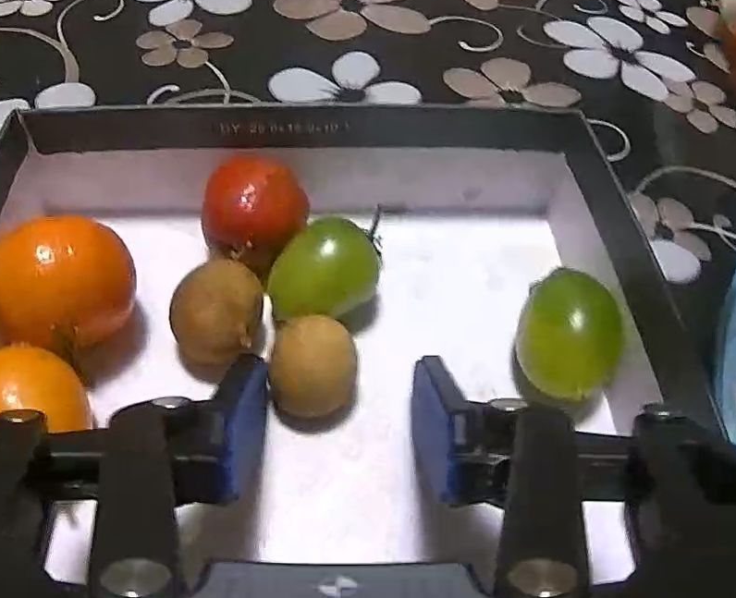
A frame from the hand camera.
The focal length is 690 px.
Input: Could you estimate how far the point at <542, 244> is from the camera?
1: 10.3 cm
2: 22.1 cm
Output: 2: 22.1 cm
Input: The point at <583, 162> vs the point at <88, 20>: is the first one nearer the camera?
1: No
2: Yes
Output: 2: Yes
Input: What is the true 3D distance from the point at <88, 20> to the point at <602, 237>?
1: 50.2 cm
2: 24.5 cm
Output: 2: 24.5 cm
